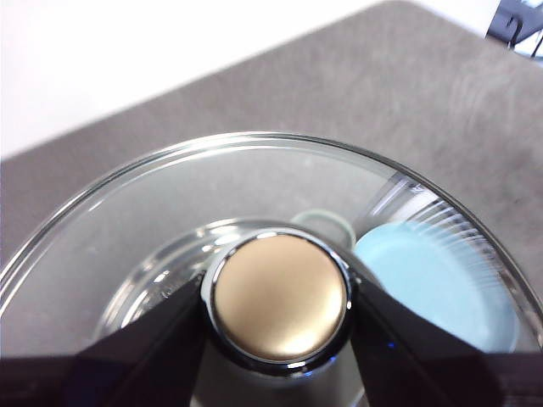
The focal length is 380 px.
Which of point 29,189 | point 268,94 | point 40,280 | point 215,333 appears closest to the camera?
point 215,333

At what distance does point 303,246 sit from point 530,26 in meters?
1.924

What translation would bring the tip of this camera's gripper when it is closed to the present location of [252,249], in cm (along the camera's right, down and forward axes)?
(-0.7, -1.4, -2.7)

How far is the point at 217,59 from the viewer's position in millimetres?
737

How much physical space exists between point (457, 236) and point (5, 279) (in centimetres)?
18.3

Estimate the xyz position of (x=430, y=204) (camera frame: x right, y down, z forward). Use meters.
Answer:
(0.067, 0.000, 0.168)

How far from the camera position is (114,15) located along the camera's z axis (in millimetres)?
558

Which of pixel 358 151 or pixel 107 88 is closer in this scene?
pixel 358 151

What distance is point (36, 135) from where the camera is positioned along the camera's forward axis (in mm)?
596

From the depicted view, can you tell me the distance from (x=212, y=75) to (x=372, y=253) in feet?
1.527

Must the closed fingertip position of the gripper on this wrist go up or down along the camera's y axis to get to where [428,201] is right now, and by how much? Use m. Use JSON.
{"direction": "up", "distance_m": 0.028}

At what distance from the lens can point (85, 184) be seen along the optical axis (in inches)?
22.08

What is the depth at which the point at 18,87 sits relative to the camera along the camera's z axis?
1.754 ft

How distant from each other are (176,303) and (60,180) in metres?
0.549

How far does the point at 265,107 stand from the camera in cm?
68.0

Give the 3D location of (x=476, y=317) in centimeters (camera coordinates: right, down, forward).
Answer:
(21.6, 12.4, 42.2)

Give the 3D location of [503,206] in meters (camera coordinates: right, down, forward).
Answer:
(0.323, 0.003, 0.554)

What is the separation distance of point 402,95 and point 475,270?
0.614m

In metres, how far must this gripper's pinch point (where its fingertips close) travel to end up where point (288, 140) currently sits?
0.078

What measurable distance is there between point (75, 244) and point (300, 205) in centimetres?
36.8

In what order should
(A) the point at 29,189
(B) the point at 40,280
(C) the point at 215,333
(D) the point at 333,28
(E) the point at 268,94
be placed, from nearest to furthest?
(C) the point at 215,333 < (B) the point at 40,280 < (A) the point at 29,189 < (E) the point at 268,94 < (D) the point at 333,28

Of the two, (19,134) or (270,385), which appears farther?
(19,134)

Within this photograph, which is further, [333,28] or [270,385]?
[333,28]

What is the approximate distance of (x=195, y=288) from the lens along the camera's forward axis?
4.45 inches

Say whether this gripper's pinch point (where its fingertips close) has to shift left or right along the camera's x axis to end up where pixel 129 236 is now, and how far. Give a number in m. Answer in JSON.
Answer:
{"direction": "left", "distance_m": 0.069}

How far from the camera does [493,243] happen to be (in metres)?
0.156

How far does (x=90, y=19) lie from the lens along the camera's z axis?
540 mm
